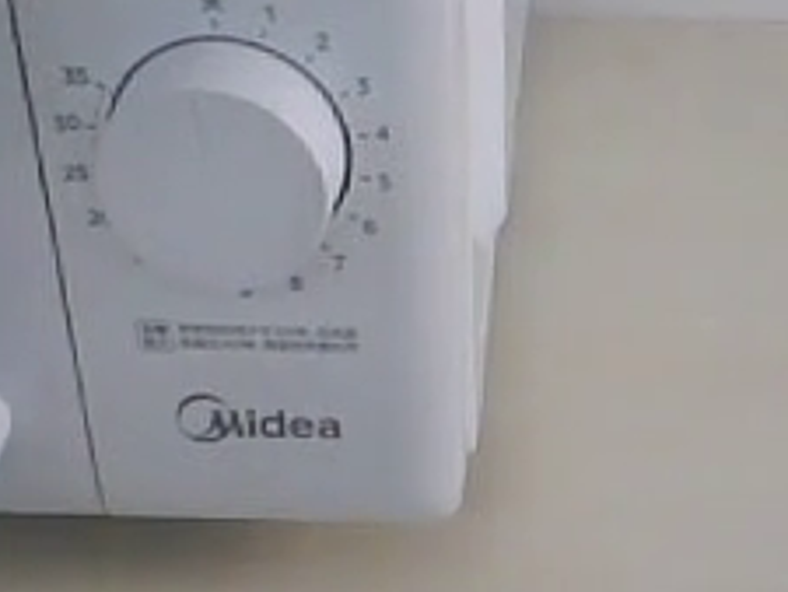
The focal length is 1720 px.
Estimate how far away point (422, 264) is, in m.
0.346
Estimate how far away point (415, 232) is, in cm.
34.1
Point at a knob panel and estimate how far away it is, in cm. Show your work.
Location: (239, 145)
Opposite edges: (180, 286), (260, 47)
Size in pixels = sqrt((260 - 180)^2 + (286 - 47)^2) = 252 px
Physical size ≈ 4.9 cm
Depth = focal length * physical size / size in pixels = 1720 * 4.9 / 252 = 33.4 cm
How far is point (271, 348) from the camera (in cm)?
35.6
